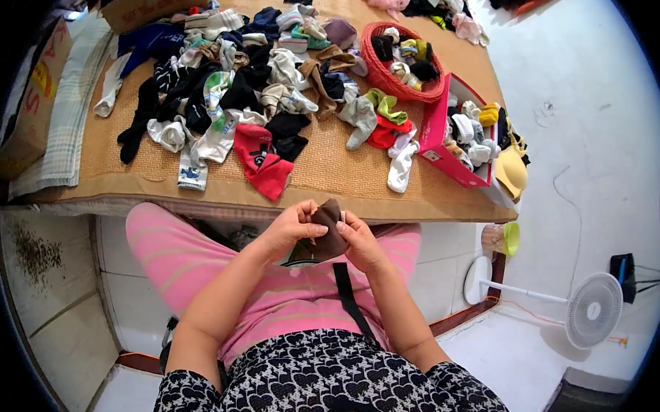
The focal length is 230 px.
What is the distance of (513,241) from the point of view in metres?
1.165

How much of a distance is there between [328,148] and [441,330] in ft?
4.305

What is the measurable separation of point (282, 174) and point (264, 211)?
0.092 m

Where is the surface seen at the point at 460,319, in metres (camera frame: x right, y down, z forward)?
(0.903, 0.794, 1.224)

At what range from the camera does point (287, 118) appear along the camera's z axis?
0.452 m

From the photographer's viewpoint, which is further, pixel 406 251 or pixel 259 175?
pixel 406 251

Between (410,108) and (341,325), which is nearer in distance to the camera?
(341,325)

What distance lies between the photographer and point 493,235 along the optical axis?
126.0cm

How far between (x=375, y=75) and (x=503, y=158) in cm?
49.7

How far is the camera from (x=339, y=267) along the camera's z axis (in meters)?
0.490

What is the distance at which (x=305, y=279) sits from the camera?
0.451 metres

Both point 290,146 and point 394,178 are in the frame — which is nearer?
point 290,146

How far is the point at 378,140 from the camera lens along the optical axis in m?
0.526

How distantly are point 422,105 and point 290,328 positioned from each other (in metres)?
0.700

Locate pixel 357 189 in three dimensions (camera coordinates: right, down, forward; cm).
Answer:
(6.6, -3.9, 52.8)

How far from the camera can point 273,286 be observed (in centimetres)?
42.0

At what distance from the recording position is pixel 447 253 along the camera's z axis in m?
1.236

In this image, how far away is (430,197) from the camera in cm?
60.2

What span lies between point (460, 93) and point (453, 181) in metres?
0.314

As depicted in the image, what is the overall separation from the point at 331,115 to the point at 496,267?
167.3 cm

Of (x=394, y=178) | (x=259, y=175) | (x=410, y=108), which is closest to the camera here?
(x=259, y=175)

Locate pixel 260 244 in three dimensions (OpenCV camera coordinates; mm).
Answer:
(-112, 61, 346)

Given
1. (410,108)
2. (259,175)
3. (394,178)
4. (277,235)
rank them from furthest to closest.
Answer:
1. (410,108)
2. (394,178)
3. (259,175)
4. (277,235)
